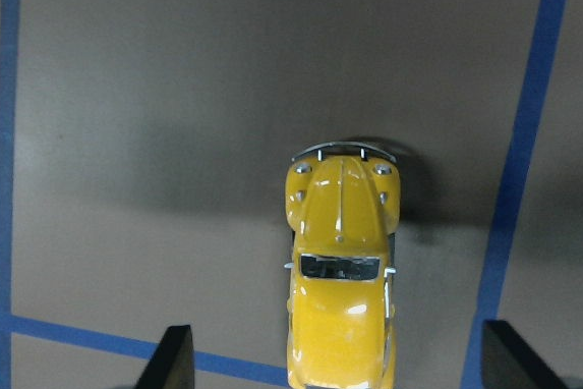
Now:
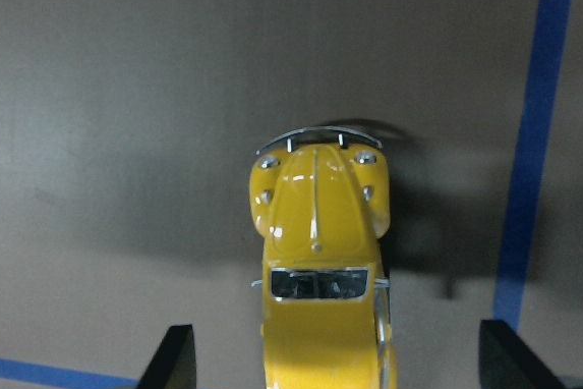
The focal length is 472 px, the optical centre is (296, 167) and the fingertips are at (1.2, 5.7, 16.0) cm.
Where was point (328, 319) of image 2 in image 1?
[346, 296]
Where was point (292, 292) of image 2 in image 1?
[317, 273]
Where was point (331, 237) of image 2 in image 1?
[351, 232]
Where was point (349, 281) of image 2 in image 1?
[364, 267]
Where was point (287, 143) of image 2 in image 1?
[318, 153]
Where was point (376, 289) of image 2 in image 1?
[386, 275]
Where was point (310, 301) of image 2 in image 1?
[332, 281]
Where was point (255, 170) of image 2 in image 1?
[291, 174]
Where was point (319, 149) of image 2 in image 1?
[345, 160]
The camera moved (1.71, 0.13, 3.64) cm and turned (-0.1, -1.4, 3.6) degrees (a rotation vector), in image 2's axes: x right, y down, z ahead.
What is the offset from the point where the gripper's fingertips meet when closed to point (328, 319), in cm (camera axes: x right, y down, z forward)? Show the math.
Match in image 1: (346, 296)
Lens distortion: small
Without the rotation = (346, 296) rotated by (0.1, 1.4, -3.6) degrees = (366, 292)
Shift in x = 366 − 328 = 38 px
Pixels from centre = 366 − 296 = 70 px
Depth = (focal length × move right − pixels from centre × move ahead) / shift = (472 × 1.71 − 70 × 3.64) / 38 = (807.12 − 254.8) / 38 = 552.32 / 38 = 14.5 cm
Right of the camera = (x − centre x) × depth / focal length = (328 − 296) × 14.5 / 472 = 1.0 cm
Down from the camera = (y − centre y) × depth / focal length = (319 − 167) × 14.5 / 472 = 4.7 cm
From the fingertips = (right, down, depth) − fingertips = (1.0, 4.7, 14.5) − (1.2, 5.7, 16.0) = (-0.2, -1.0, -1.5) cm
If I closed now, would that point be between the fingertips? maybe
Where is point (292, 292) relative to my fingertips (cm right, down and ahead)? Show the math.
Match in image 1: (317, 273)
Lens distortion: small
Without the rotation = (317, 273) rotated by (0.1, 1.4, -3.6) degrees = (335, 270)
Shift in x = 335 − 292 = 43 px
Pixels from centre = 335 − 296 = 39 px
Depth = (focal length × move right − pixels from centre × move ahead) / shift = (472 × 1.71 − 39 × 3.64) / 43 = (807.12 − 141.96) / 43 = 665.16 / 43 = 15.5 cm
Right of the camera = (x − centre x) × depth / focal length = (292 − 296) × 15.5 / 472 = -0.1 cm
Down from the camera = (y − centre y) × depth / focal length = (292 − 167) × 15.5 / 472 = 4.1 cm
From the fingertips = (right, down, depth) − fingertips = (-0.1, 4.1, 15.5) − (1.2, 5.7, 16.0) = (-1.3, -1.6, -0.5) cm
If I closed now, would that point be between the fingertips? maybe
